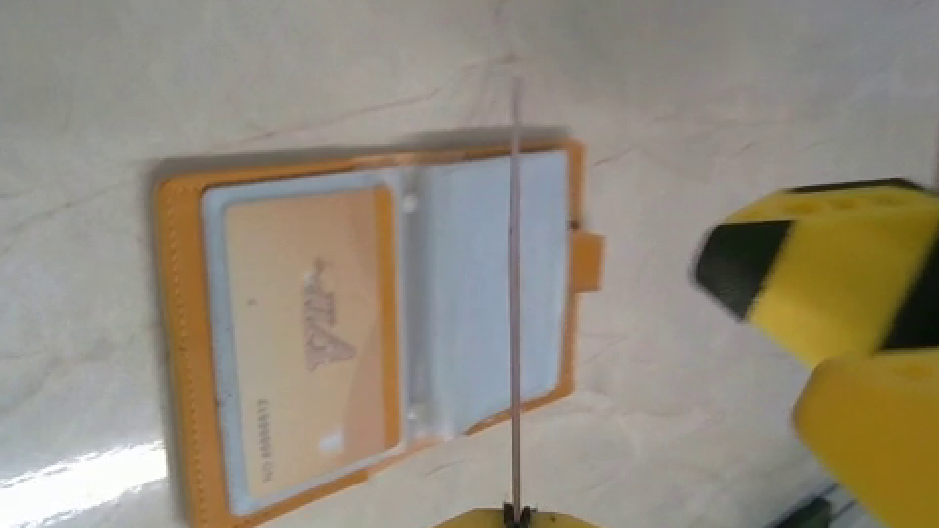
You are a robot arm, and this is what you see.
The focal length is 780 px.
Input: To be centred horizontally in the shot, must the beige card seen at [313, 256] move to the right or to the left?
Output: right
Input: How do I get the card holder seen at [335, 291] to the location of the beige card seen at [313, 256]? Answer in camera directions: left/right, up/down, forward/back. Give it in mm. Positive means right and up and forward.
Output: (-5, 10, -7)
